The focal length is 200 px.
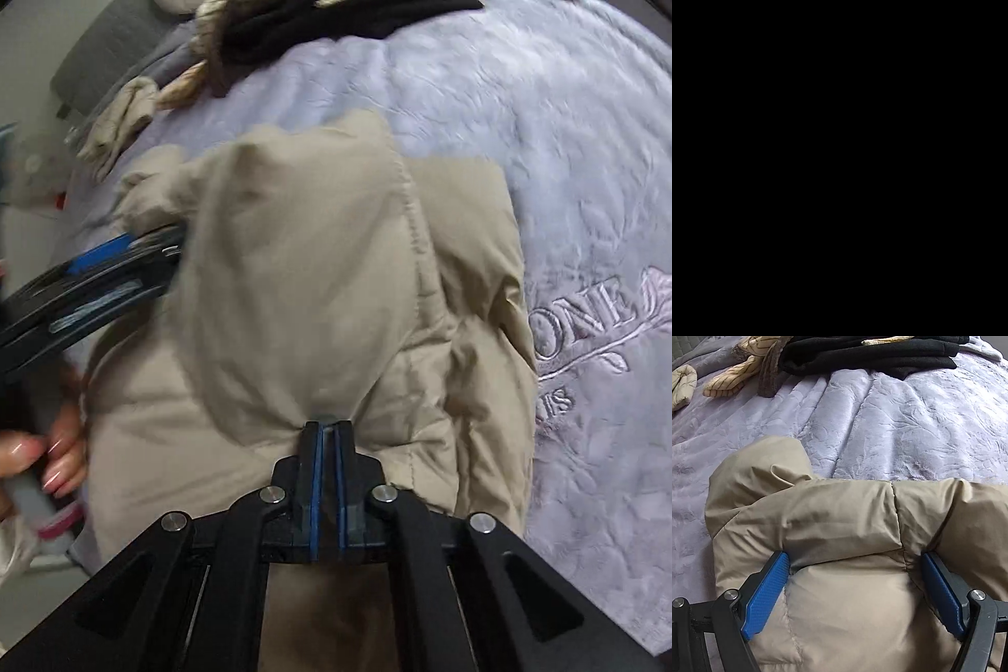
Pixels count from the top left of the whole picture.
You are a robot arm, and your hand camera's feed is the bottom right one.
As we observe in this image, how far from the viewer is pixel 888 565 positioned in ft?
0.354

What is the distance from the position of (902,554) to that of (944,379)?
0.374 meters

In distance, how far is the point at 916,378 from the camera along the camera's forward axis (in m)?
0.314

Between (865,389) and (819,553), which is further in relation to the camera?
(865,389)

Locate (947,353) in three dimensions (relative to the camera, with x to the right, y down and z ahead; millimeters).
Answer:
(247, -356, 331)

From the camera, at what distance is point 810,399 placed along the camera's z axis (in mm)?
326

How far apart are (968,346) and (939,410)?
1.176ft

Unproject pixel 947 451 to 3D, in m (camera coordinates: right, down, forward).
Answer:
(0.139, -0.069, 0.230)

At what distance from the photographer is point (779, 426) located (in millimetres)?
312

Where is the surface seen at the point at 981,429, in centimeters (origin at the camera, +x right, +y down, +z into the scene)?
(21.4, -11.3, 23.8)

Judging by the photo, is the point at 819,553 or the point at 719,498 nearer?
the point at 819,553

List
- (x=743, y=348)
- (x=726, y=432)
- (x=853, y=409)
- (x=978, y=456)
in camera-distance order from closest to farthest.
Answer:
1. (x=978, y=456)
2. (x=853, y=409)
3. (x=726, y=432)
4. (x=743, y=348)

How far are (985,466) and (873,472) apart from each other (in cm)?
15.5

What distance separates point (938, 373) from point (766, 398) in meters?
0.368

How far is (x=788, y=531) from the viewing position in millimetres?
112

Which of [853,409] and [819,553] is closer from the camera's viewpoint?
[819,553]

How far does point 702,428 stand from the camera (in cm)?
38.8

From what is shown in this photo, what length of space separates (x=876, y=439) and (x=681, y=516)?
31.0 centimetres

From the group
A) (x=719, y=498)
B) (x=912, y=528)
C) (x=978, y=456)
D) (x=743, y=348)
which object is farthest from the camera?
(x=743, y=348)

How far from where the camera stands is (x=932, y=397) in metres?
0.278

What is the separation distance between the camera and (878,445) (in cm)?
24.5

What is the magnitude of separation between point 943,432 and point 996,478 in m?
0.097

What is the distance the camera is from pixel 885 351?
323 mm
